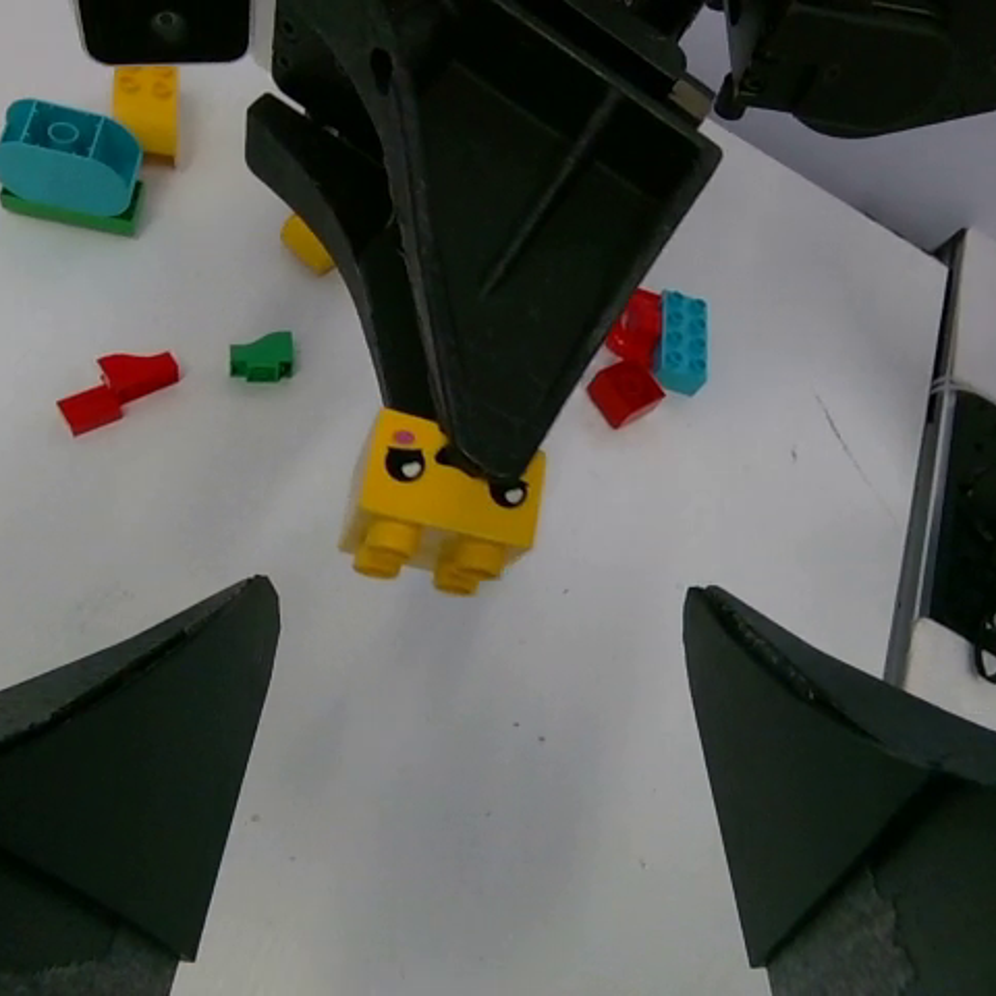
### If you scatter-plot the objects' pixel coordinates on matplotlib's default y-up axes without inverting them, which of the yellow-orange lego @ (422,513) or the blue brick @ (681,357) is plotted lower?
the blue brick

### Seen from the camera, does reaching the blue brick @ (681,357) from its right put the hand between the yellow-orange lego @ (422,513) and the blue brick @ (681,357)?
no

